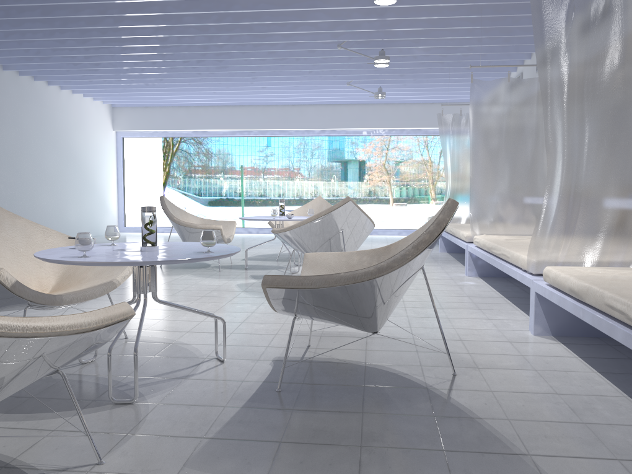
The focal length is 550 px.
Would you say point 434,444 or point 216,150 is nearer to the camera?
point 434,444

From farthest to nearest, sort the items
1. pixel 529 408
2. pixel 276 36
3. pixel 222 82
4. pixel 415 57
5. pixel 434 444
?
pixel 222 82 > pixel 415 57 > pixel 276 36 > pixel 529 408 > pixel 434 444

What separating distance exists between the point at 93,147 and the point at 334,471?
968 centimetres

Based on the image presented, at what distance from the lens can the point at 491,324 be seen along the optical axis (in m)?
3.29

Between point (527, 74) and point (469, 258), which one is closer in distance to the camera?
point (469, 258)

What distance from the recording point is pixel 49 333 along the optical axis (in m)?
1.25

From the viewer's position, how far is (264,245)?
8392 mm

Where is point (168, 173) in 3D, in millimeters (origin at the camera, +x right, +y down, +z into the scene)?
(-3363, -1453, 12505)

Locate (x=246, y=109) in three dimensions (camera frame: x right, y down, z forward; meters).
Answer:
(-1.31, -2.42, 10.42)

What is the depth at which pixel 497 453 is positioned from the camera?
5.39 ft

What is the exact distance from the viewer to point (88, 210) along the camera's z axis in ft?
32.4

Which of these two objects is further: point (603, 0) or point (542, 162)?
point (542, 162)

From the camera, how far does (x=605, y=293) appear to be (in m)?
2.15

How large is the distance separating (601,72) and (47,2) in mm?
4531

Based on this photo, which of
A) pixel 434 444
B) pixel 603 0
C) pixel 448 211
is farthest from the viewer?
pixel 603 0

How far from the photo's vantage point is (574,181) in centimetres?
301

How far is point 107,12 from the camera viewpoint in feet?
17.0

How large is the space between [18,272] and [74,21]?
3760 millimetres

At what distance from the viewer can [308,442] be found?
1.72m

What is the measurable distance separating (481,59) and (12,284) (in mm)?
6173

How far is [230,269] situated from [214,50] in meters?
2.70

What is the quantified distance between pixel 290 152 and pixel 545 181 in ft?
25.1

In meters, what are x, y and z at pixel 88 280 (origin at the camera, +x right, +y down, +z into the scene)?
(-1.19, 0.23, 2.88)
